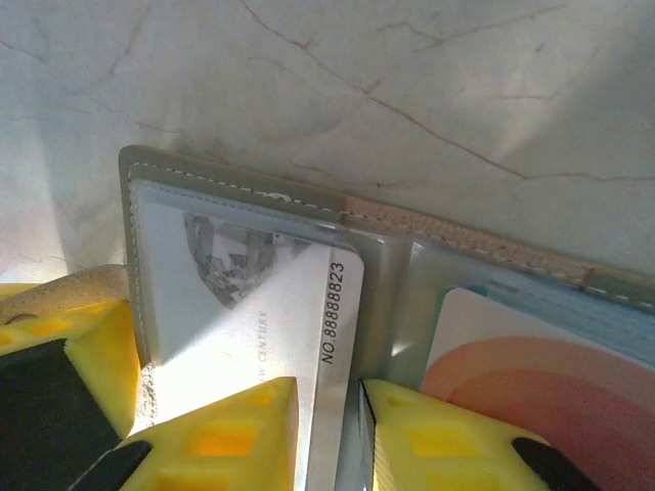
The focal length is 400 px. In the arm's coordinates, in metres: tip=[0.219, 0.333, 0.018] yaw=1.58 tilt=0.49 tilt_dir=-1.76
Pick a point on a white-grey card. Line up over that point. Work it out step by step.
White-grey card: at (249, 306)
Where the gripper would land: (332, 393)
Offset right in the image: about -0.021 m
Offset up in the image: about 0.019 m
Image right, in the arm's axes = (cos(yaw), sin(yaw)) = (cos(1.58), sin(1.58)) = (-0.009, 1.000)
Image up, in the arm's axes = (-sin(yaw), cos(yaw)) = (-1.000, -0.009)
Move = offset right * image right + offset up * image up = -0.021 * (-0.009, 1.000) + 0.019 * (-1.000, -0.009) = (-0.019, -0.021) m
Goal = tip + move = (0.219, 0.333) + (-0.019, -0.021) = (0.200, 0.312) m
Distance to move = sqrt((-0.019)^2 + (-0.021)^2) = 0.028 m
Lined up to begin with (within 0.02 m)? 0.028 >= 0.02, so no
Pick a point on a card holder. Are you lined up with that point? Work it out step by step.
Card holder: at (415, 255)
Where the gripper would land: (332, 393)
Offset right in the image: about 0.016 m
Offset up in the image: about 0.038 m
Image right, in the arm's axes = (cos(yaw), sin(yaw)) = (cos(1.58), sin(1.58)) = (-0.009, 1.000)
Image up, in the arm's axes = (-sin(yaw), cos(yaw)) = (-1.000, -0.009)
Move = offset right * image right + offset up * image up = 0.016 * (-0.009, 1.000) + 0.038 * (-1.000, -0.009) = (-0.038, 0.016) m
Goal = tip + move = (0.219, 0.333) + (-0.038, 0.016) = (0.181, 0.349) m
Distance to move = sqrt((-0.038)^2 + 0.016^2) = 0.041 m
Lined up (within 0.02 m)? 0.041 >= 0.02, so no
